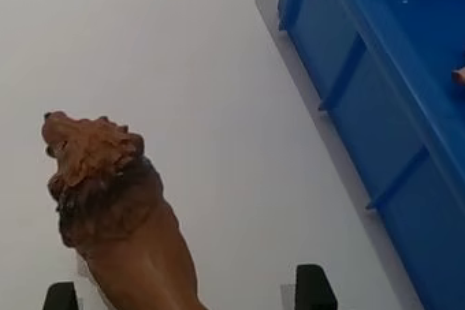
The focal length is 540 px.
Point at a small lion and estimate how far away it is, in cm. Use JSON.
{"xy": [119, 221], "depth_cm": 14.0}
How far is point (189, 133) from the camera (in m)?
0.222
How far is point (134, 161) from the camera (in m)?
0.141
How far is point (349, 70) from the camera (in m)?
0.195
